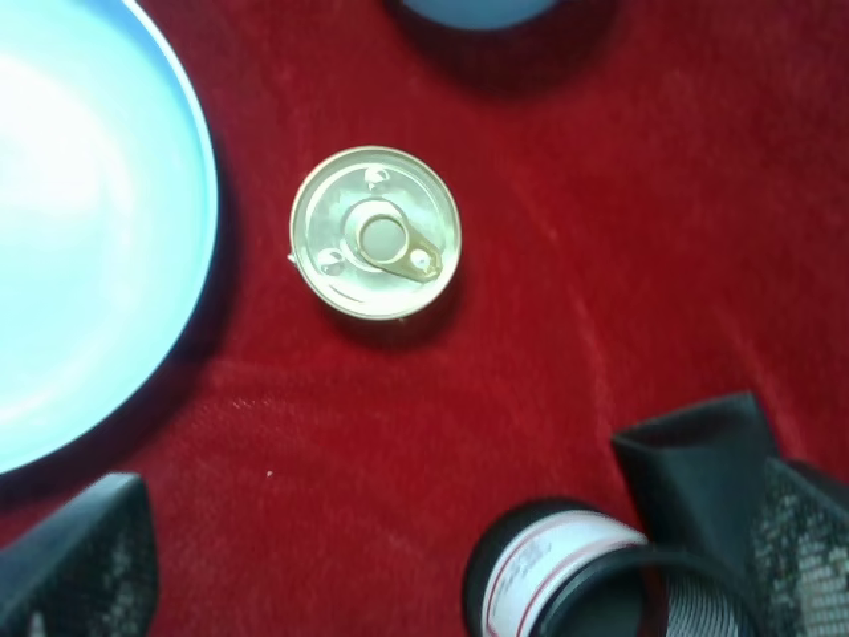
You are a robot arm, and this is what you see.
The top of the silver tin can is 1.5 inches above the work surface.
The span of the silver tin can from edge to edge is 2.6 inches.
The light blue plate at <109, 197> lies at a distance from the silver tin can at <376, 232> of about 4.2 inches.
